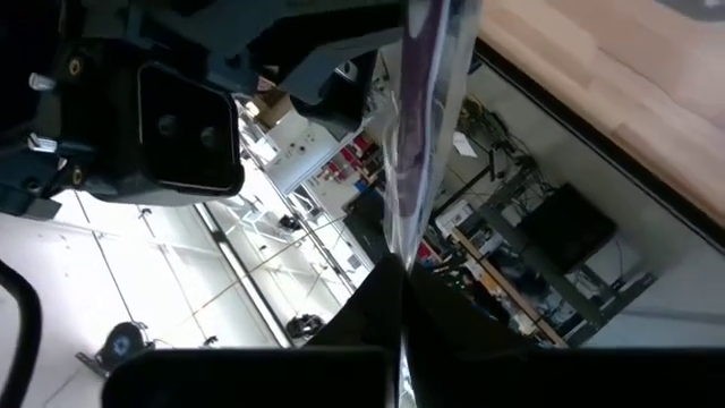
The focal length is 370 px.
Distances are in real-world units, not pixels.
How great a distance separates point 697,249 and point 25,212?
8.750ft

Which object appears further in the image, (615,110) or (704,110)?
(615,110)

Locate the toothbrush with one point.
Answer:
(426, 102)

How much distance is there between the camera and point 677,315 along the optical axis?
2.683 meters

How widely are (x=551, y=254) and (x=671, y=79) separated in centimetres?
251.4

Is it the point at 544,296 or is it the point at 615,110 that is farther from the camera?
the point at 544,296

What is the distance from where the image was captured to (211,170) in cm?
14.6

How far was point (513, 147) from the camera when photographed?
3014 mm

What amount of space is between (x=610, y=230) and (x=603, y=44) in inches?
102.26

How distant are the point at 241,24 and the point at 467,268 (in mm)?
3260

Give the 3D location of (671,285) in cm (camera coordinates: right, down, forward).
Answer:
(206.4, 52.5, 245.0)

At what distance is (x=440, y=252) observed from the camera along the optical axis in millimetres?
3410

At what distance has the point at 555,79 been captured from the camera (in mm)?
492

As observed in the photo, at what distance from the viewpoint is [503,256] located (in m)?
3.047

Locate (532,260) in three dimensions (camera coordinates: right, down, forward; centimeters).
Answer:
(120.8, 38.1, 263.9)

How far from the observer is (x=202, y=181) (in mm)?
142

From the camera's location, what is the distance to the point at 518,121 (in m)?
2.630

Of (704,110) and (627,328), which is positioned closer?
(704,110)
